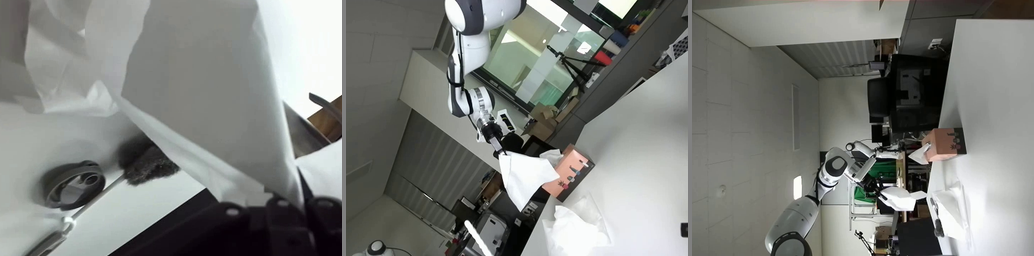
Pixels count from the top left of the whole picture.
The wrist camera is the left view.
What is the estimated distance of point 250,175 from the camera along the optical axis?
14.5cm

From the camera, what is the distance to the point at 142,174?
555 mm

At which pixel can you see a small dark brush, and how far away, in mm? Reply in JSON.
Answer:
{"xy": [151, 165], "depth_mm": 553}

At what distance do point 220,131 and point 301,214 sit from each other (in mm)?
49

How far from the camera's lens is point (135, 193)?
0.65 metres

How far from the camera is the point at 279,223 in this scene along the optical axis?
108mm

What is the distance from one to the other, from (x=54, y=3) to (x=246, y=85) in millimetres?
285

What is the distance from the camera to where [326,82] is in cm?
72.0

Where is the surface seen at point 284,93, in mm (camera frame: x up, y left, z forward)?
(67, -215, 674)

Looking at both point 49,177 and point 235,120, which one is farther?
point 49,177

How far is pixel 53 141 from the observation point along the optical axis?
1.654 ft

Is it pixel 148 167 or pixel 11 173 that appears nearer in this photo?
pixel 11 173

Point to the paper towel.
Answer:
(206, 73)

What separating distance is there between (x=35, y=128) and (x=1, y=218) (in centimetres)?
15.5

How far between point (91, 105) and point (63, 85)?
1.44 inches

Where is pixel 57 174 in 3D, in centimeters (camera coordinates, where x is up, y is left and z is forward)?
(-6.7, 15.9, 54.0)

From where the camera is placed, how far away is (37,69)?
39.4cm

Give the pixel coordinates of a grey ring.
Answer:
(75,185)

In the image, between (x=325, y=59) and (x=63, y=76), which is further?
(x=325, y=59)

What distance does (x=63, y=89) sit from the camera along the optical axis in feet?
1.30
